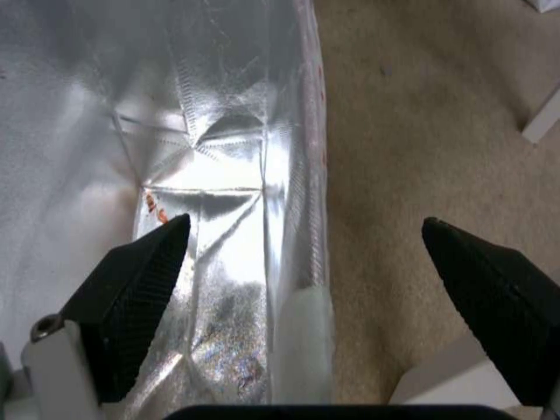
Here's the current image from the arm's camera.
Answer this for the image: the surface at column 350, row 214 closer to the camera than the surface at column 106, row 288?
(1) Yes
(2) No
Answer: (2) No
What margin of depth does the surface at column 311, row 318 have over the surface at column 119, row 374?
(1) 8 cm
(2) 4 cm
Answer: (2) 4 cm
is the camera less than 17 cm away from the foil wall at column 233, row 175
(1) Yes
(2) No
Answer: (2) No
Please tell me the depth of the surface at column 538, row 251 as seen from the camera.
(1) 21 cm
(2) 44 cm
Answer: (2) 44 cm
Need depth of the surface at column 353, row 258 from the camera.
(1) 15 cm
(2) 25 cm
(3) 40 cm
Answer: (3) 40 cm
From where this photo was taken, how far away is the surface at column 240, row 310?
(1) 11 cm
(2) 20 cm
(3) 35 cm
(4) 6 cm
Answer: (3) 35 cm
